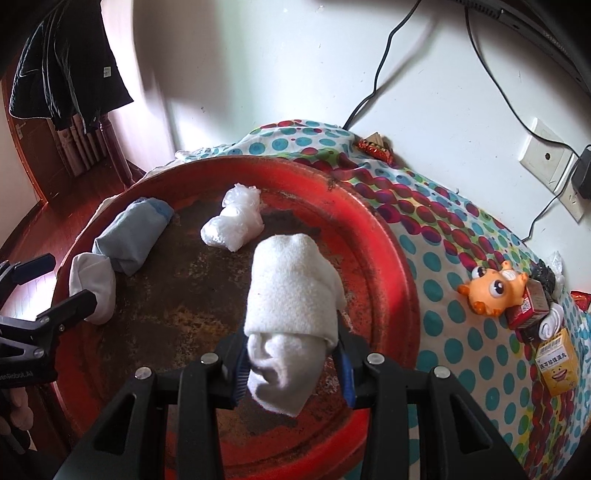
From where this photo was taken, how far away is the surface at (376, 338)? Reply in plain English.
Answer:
The depth of the surface at (376, 338) is 159 mm.
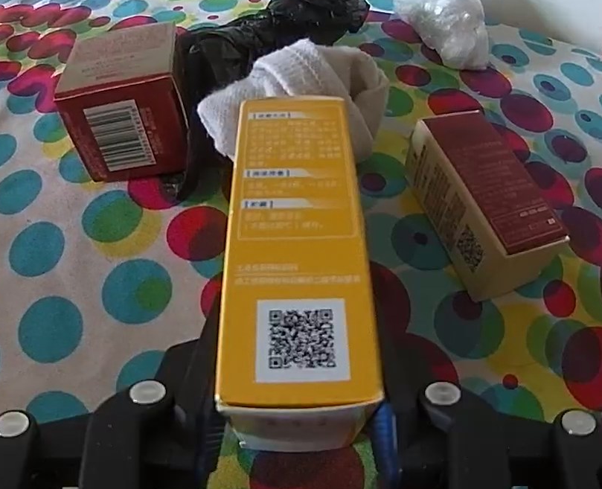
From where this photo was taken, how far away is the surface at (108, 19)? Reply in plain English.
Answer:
The depth of the surface at (108, 19) is 248 mm.
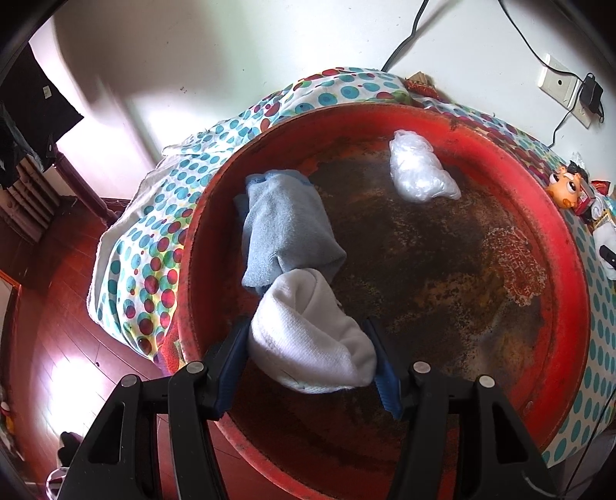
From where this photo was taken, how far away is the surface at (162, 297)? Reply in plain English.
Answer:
The depth of the surface at (162, 297) is 279 mm.
